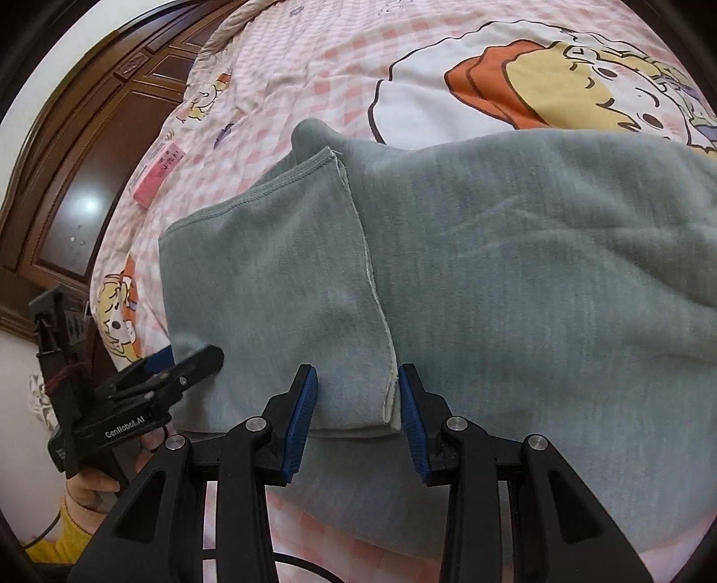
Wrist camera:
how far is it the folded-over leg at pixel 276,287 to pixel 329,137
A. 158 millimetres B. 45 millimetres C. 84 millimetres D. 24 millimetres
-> C
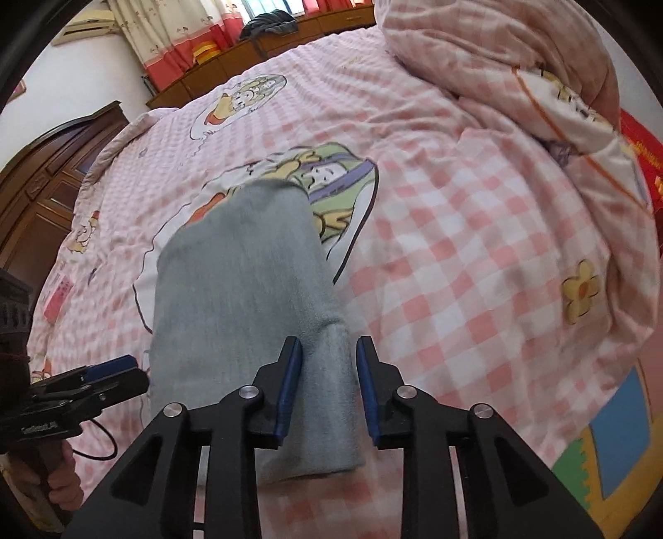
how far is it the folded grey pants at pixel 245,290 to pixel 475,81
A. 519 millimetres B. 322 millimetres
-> B
